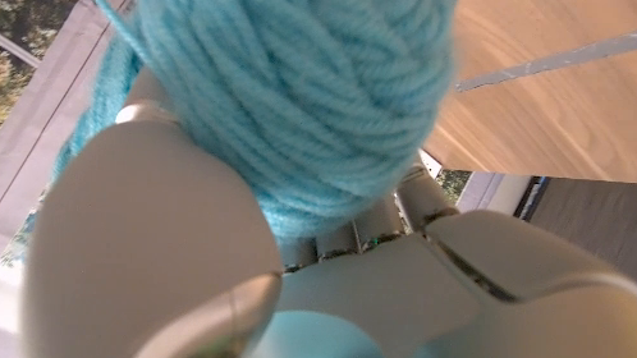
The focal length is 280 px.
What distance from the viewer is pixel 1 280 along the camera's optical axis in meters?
0.43

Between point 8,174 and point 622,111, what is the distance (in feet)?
2.76

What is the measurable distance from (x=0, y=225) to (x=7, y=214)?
0.02 m

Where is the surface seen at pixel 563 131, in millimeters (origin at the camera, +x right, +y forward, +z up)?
(297, 391, 54)

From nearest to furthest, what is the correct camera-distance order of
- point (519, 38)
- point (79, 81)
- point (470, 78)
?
point (519, 38), point (470, 78), point (79, 81)

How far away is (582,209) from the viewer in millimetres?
1530

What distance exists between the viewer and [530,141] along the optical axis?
0.44 meters

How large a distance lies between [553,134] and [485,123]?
0.258ft

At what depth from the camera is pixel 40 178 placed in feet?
1.46

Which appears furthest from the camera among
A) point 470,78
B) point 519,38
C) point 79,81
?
point 79,81

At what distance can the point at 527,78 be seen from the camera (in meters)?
0.35

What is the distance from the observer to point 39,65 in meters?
0.43

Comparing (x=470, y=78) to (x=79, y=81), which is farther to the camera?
(x=79, y=81)

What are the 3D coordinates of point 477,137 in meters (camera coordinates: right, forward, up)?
(0.255, 0.502, 0.062)

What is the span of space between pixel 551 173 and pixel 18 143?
0.87 m

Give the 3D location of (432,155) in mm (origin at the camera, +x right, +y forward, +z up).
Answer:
(243, 654, 46)

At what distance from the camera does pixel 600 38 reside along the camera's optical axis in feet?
0.91

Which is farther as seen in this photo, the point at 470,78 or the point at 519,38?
the point at 470,78

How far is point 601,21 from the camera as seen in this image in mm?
263

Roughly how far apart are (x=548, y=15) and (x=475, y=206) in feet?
1.85

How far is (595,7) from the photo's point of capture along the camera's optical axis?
0.838ft

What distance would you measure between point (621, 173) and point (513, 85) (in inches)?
7.11
